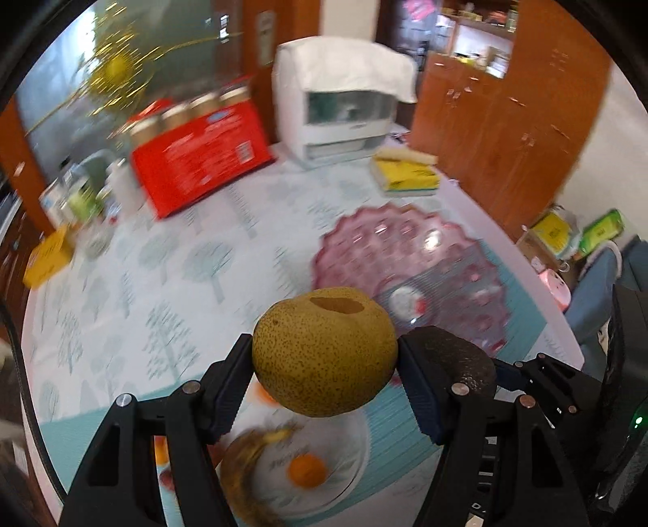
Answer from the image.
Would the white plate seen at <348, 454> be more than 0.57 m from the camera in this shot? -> no
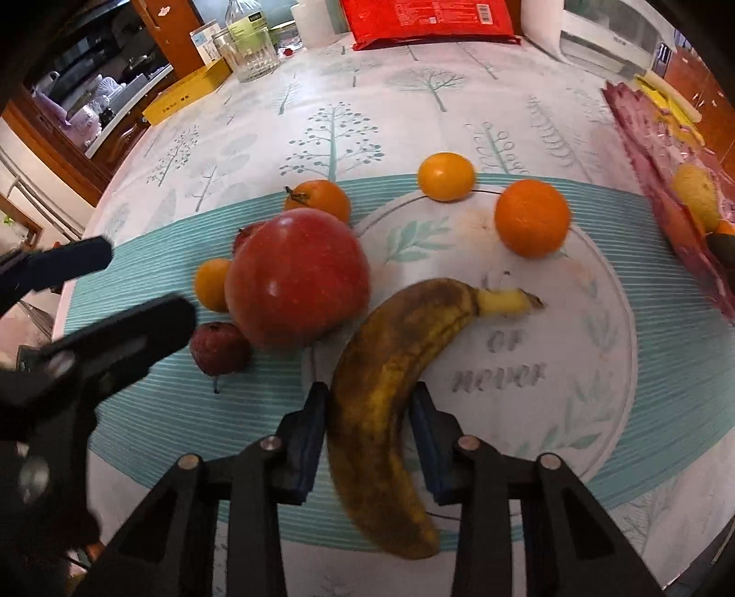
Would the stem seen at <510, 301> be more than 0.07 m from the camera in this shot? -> yes
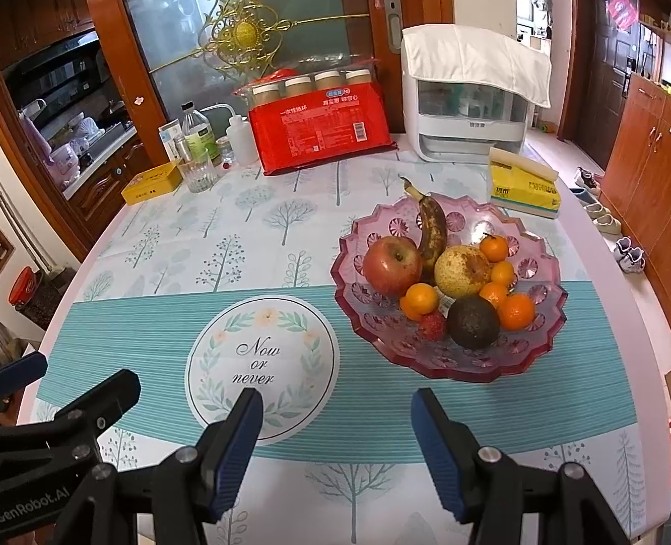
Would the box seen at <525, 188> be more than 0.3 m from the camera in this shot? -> yes
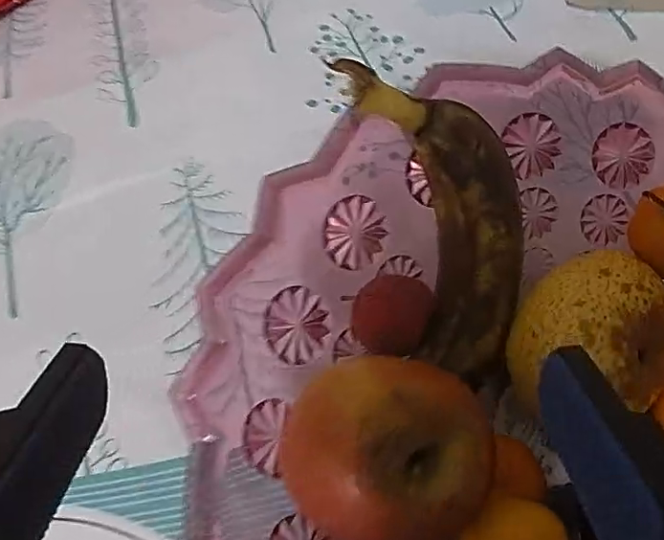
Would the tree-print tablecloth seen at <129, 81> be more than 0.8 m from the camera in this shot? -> no
